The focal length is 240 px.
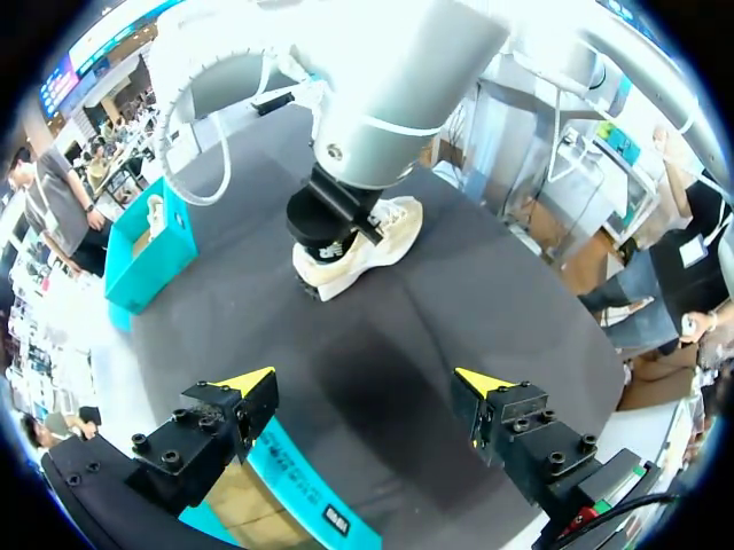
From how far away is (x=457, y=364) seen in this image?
0.385m

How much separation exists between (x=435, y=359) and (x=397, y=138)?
357 millimetres

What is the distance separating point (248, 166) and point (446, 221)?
0.664 meters

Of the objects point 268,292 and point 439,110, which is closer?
point 439,110

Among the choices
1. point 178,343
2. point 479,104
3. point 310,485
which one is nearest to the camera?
point 310,485

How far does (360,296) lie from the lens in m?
0.458

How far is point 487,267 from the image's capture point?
46.2 cm

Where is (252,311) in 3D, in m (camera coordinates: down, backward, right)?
(0.063, -0.461, -0.230)

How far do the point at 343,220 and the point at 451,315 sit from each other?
28.2 centimetres

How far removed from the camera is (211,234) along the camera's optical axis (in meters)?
0.572

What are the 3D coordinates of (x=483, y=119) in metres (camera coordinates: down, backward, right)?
(-0.532, -0.602, 0.392)

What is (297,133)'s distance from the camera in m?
0.765

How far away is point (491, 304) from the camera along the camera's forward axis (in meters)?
0.428

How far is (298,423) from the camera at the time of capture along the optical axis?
14.14 inches

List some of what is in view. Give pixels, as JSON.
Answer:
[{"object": "shoe", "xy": [388, 235]}]

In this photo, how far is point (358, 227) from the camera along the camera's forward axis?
302 millimetres

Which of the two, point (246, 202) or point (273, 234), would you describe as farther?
point (246, 202)

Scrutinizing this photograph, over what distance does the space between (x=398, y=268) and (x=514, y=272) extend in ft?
0.843
